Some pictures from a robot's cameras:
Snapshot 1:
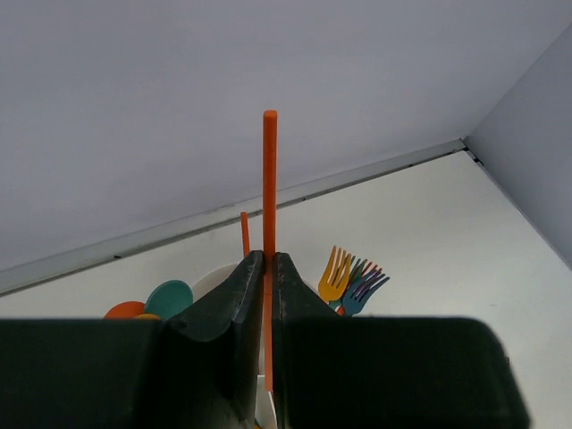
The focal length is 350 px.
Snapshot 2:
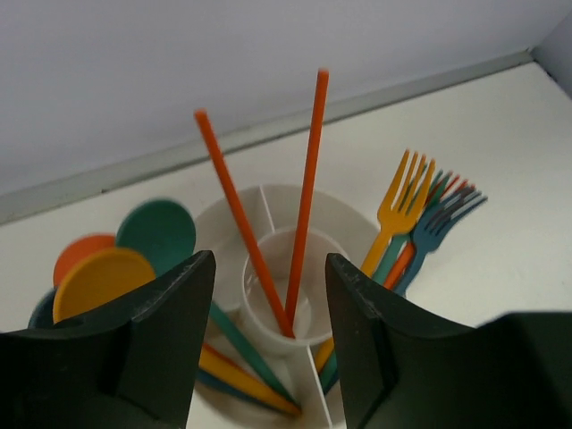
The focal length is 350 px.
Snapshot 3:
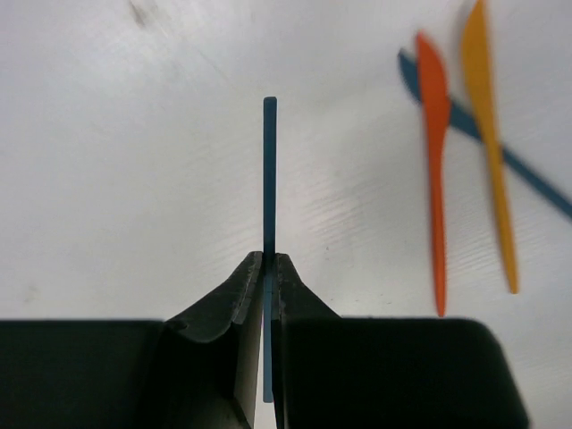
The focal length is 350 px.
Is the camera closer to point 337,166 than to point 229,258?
yes

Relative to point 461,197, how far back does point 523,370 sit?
approximately 6.1 cm

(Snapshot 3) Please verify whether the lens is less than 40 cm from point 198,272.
yes

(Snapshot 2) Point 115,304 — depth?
approximately 9.0 cm

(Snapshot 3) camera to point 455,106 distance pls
approximately 20.9 cm

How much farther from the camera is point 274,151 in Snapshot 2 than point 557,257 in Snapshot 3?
11.3 cm

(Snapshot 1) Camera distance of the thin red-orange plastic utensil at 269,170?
approximately 13.4 cm

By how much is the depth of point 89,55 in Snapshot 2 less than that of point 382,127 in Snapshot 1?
27.1 cm

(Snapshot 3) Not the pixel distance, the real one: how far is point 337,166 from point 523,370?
approximately 24.3 cm

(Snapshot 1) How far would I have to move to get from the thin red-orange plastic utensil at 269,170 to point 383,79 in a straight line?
approximately 33.2 cm

